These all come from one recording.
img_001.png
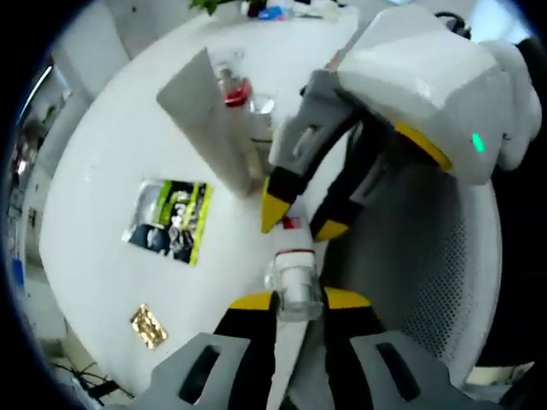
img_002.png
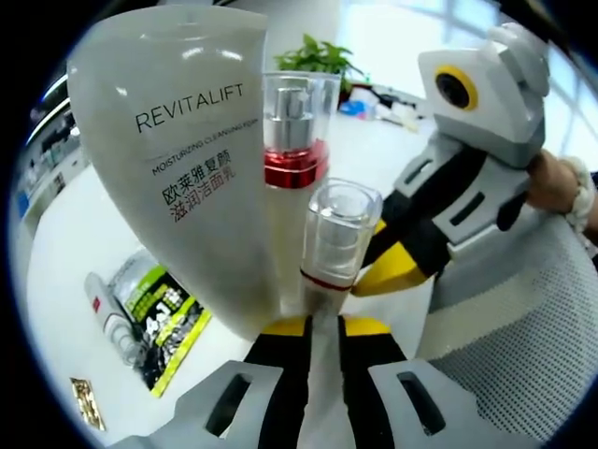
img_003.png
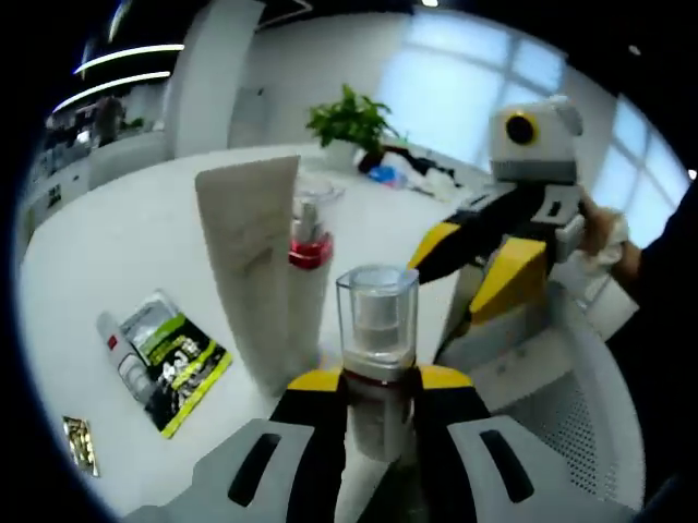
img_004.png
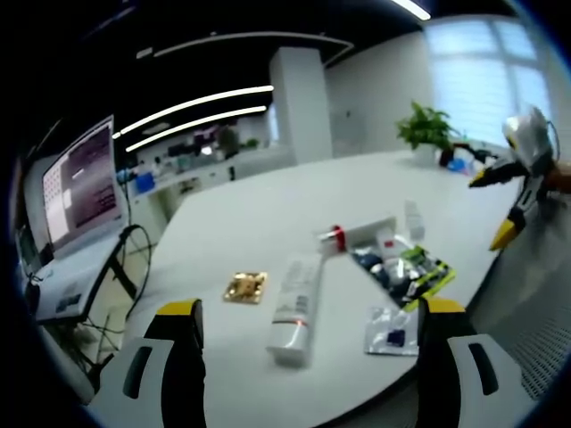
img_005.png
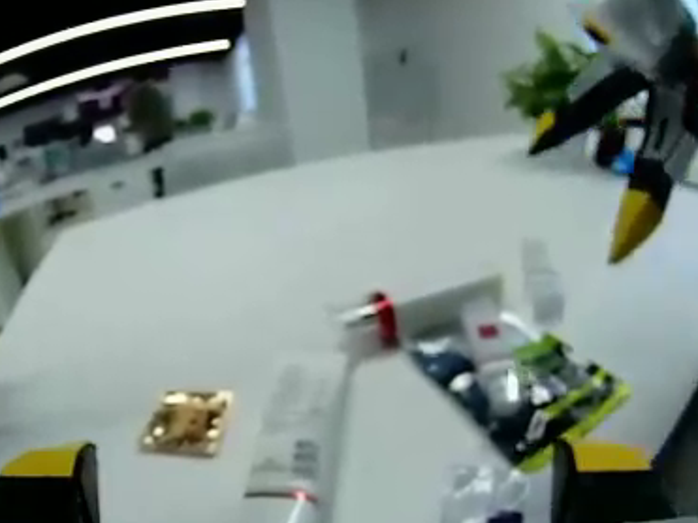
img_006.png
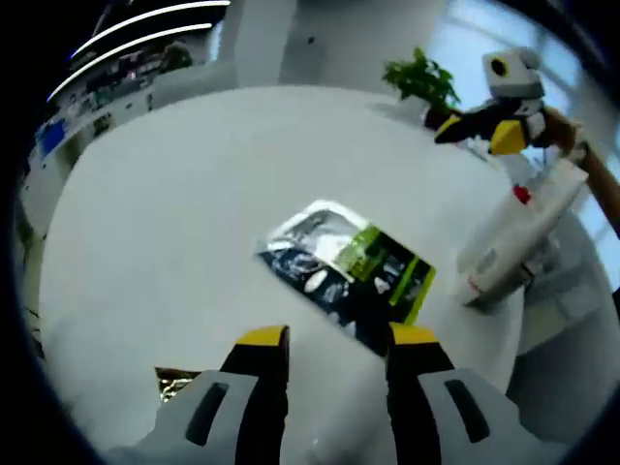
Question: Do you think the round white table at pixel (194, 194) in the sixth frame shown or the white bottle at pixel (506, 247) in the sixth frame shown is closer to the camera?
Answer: white bottle

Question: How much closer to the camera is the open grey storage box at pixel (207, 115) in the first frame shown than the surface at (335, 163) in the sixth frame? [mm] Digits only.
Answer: 197

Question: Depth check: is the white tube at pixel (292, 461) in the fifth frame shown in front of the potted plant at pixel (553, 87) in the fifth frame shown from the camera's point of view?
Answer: yep

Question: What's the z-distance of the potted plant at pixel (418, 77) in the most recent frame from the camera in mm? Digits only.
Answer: 636

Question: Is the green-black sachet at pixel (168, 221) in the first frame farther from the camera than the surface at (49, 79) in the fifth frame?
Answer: nope

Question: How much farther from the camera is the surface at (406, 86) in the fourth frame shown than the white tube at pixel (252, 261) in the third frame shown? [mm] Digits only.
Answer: 1731

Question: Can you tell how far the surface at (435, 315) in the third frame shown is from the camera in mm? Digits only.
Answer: 317

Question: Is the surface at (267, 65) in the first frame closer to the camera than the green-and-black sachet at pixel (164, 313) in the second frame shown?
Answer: nope

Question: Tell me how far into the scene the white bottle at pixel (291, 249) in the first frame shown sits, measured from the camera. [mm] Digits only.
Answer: 124

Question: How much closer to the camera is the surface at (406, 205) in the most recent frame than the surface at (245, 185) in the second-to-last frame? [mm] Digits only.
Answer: 759

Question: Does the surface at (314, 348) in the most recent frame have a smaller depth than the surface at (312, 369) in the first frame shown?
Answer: yep

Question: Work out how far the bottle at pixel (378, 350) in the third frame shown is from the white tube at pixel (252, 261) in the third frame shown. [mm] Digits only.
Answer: 68

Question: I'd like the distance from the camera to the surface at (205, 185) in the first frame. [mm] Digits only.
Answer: 262

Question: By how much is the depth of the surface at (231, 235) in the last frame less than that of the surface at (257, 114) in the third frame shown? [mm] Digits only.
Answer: 2073

